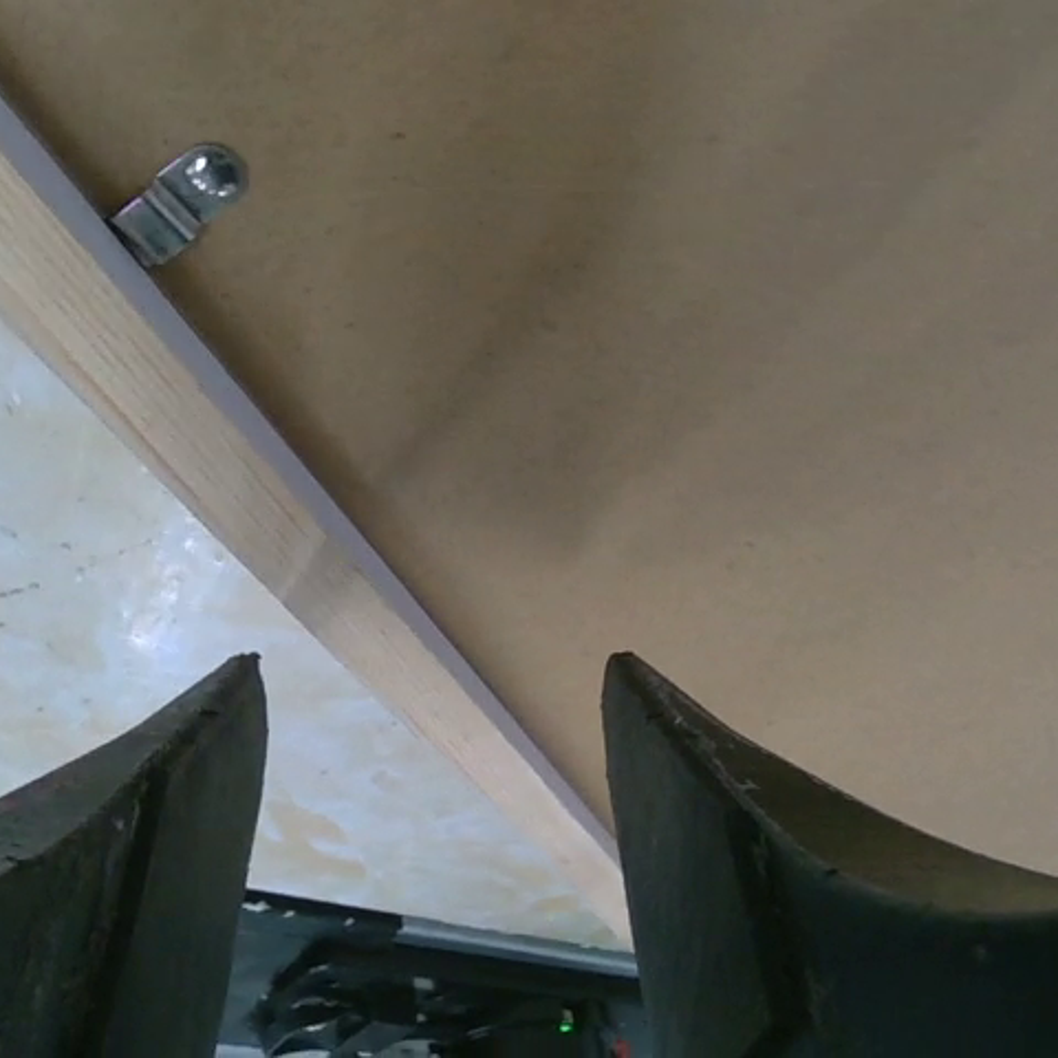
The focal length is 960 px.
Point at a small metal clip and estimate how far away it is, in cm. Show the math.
Pixel: (195, 186)
Endpoints: (131, 249), (233, 152)
Span in pixels = sqrt((233 - 131)**2 + (249 - 152)**2) = 141 px
Real span ~ 1.8 cm
Depth = focal length * real span / span in pixels = 960 * 1.8 / 141 = 12.3 cm
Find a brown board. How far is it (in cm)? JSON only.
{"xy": [805, 336], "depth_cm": 14.5}
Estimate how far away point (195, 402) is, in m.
0.132
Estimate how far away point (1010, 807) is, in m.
0.278
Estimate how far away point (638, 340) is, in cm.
14.3
